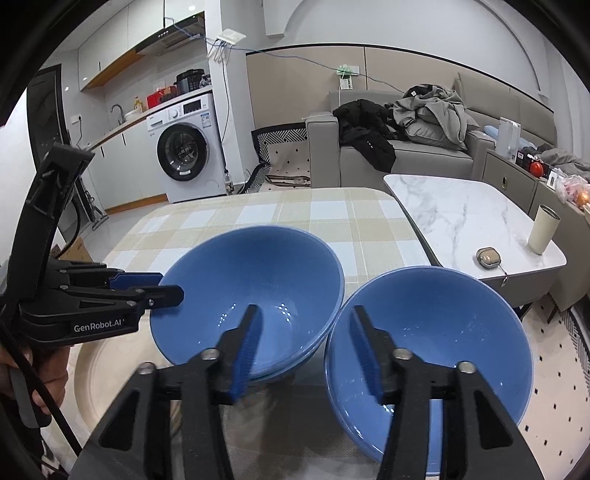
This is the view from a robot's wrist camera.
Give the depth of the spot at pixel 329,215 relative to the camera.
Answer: Approximately 49cm.
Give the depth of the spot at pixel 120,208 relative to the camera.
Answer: Approximately 207cm.
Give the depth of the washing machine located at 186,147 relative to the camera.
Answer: Approximately 167cm.
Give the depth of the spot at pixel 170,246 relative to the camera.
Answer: Approximately 44cm.
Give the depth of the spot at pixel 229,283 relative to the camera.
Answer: Approximately 26cm.
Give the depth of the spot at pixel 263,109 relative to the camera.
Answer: Approximately 195cm.
